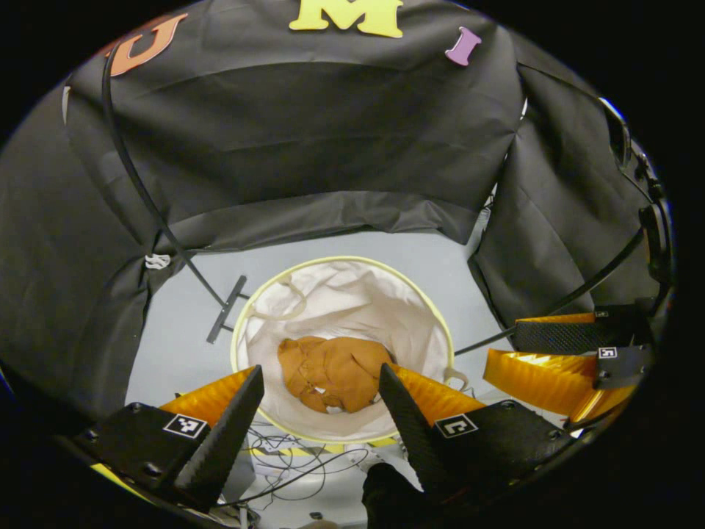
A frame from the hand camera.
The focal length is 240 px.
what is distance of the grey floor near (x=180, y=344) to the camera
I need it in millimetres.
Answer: Around 723 millimetres.
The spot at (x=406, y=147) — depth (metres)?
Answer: Around 0.729 metres.
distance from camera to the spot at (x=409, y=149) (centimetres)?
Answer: Around 73.8 centimetres.
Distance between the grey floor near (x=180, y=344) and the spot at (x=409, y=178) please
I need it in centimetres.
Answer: Around 120.2 centimetres.
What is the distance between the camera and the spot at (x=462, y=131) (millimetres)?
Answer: Around 661 millimetres.
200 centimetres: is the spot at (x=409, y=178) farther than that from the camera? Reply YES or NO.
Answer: NO.
